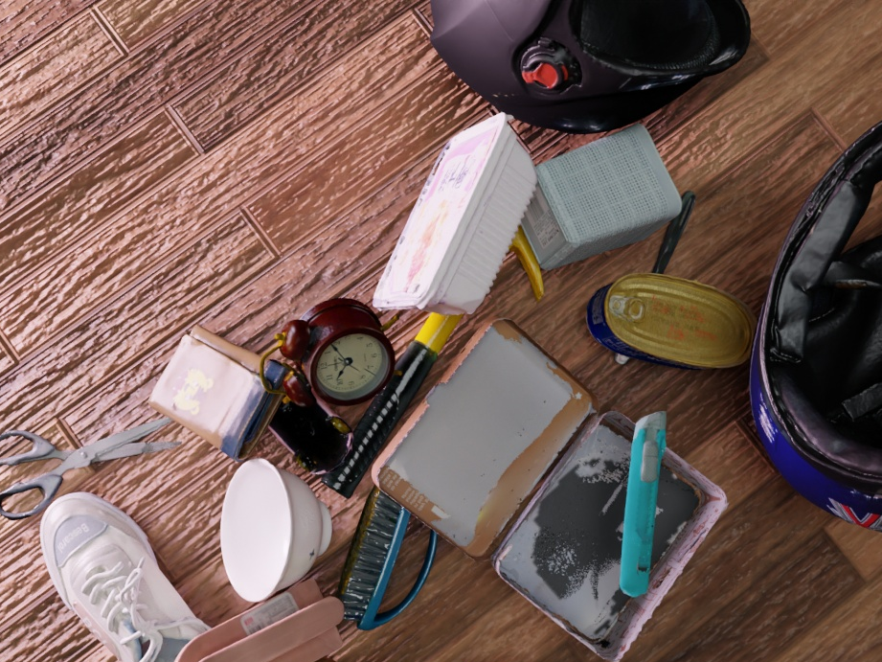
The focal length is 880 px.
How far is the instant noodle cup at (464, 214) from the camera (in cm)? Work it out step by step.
Edge pixels: (502, 113), (408, 309)
Real span parallel to the image plane ≈ 18.4 cm
Span in the image = √((502 − 408)² + (309 − 113)²) = 217 px
Distance from the camera = focal length × real span / span in the image = 880 × 18.4 / 217 = 74.6 cm
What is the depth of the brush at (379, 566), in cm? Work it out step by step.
Edge pixels: (404, 507), (361, 630)
Real span parallel to the image plane ≈ 11.3 cm
Span in the image = √((404 − 361)² + (630 − 507)²) = 130 px
Distance from the camera = focal length × real span / span in the image = 880 × 11.3 / 130 = 76.5 cm
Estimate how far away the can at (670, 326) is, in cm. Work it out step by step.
Edge pixels: (588, 304), (753, 337)
Real span parallel to the image plane ≈ 15.0 cm
Span in the image = √((753 − 588)² + (337 − 304)²) = 168 px
Distance from the camera = focal length × real span / span in the image = 880 × 15.0 / 168 = 78.6 cm
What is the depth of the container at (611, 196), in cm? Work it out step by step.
Edge pixels: (523, 230), (667, 170)
Real span parallel to the image plane ≈ 13.8 cm
Span in the image = √((667 − 523)² + (230 − 170)²) = 156 px
Distance from the camera = focal length × real span / span in the image = 880 × 13.8 / 156 = 77.8 cm
